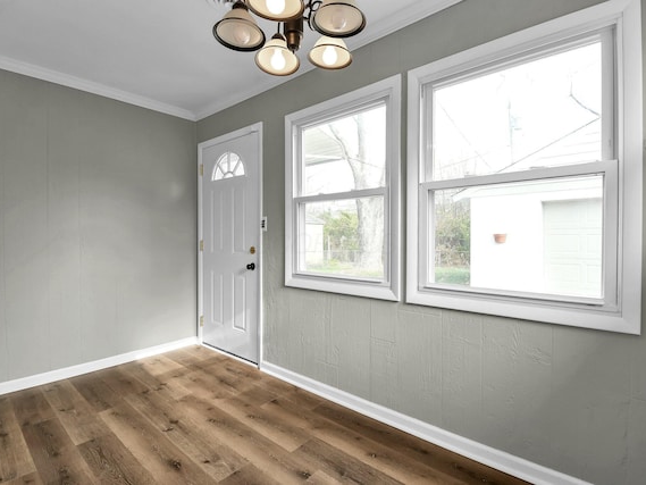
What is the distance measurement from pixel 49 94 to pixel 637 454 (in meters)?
4.41

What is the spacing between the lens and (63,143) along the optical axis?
2910mm

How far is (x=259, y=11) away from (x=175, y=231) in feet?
9.77

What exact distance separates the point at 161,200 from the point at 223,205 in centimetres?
65

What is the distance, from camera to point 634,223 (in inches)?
56.3

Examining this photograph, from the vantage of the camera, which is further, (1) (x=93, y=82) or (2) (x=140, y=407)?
(1) (x=93, y=82)

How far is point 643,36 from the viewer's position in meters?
1.42

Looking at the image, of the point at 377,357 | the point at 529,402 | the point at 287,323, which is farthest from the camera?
the point at 287,323

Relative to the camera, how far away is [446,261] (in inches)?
79.8

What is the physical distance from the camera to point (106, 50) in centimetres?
253

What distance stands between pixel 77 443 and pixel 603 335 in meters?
2.83

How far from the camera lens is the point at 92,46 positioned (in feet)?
8.08

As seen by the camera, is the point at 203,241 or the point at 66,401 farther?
the point at 203,241

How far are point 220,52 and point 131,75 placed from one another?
0.92 meters

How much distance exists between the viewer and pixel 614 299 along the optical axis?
149cm

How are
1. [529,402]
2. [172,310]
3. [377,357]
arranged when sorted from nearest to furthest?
[529,402], [377,357], [172,310]

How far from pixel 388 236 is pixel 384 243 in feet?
0.23

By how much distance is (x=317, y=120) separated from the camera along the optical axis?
2676mm

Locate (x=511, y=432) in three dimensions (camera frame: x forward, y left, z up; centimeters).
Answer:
(175, -96, -97)

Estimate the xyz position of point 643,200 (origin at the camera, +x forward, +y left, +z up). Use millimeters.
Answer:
(1425, -1335, 175)

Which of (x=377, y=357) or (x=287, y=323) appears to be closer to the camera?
(x=377, y=357)

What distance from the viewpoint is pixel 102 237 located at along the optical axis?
3140 mm

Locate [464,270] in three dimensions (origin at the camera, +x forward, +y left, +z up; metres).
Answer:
(1.96, -0.81, -0.16)
